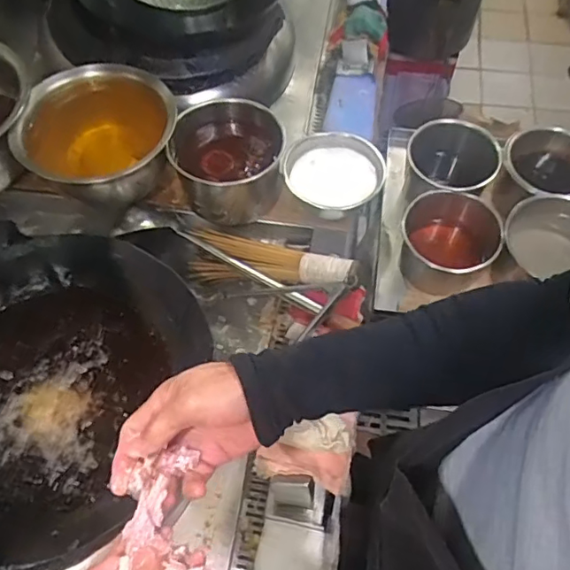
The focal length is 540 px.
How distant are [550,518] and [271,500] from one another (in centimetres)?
47.2

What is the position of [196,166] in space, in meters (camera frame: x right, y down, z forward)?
(-0.149, -0.200, 0.919)

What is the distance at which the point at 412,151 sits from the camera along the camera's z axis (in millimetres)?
996

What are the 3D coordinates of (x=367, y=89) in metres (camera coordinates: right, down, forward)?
(0.165, -0.388, 1.083)

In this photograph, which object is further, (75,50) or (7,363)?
(75,50)

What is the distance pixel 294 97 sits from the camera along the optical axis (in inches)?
49.04

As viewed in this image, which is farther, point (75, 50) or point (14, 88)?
point (75, 50)

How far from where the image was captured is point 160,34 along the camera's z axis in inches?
42.48

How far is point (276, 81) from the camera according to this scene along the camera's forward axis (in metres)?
1.222

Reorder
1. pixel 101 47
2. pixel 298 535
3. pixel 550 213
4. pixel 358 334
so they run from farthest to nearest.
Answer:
1. pixel 101 47
2. pixel 550 213
3. pixel 298 535
4. pixel 358 334

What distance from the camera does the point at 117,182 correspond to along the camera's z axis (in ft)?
2.867

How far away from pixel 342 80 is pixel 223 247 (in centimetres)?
43.7

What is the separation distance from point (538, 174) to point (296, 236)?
43.1 centimetres

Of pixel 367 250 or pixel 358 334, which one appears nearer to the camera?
pixel 358 334

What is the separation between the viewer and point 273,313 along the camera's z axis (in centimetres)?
92.5

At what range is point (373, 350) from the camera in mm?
461

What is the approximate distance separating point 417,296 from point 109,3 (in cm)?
82.3

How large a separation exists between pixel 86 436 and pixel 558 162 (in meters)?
0.854

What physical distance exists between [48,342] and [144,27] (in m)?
0.657

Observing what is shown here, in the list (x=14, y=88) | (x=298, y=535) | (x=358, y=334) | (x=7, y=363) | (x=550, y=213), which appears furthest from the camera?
(x=14, y=88)

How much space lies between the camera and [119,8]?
106.2 centimetres

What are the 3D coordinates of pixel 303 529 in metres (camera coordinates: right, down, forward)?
(0.023, 0.306, 0.682)

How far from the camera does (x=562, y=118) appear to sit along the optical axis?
1.950 meters
